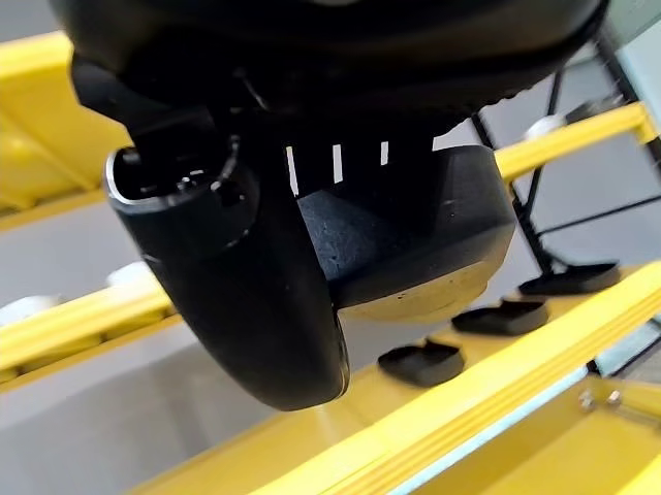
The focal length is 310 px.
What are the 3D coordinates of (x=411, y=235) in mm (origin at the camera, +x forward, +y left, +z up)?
(83, -22, 6)

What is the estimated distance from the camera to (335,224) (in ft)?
0.29

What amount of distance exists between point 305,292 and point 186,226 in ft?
0.09

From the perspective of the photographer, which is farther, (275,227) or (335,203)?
(335,203)

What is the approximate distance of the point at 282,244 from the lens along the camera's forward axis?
6.3 centimetres

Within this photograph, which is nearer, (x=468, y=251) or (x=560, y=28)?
(x=560, y=28)

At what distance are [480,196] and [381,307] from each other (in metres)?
0.04

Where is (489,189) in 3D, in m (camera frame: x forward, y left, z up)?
(0.088, -0.045, 0.019)

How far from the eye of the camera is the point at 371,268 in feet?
0.27

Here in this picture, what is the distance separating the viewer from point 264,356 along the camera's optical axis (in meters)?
0.07

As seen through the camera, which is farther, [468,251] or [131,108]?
[468,251]

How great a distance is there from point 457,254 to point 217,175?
62 mm

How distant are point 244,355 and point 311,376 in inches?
0.68

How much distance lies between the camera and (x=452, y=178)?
0.09 m

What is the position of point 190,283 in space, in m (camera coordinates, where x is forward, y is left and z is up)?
(0.062, 0.028, -0.005)

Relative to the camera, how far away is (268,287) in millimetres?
64

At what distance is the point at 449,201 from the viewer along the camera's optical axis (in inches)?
3.36

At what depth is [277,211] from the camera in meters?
0.06

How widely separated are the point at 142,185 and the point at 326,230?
0.04 m

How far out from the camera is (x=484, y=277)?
98 mm
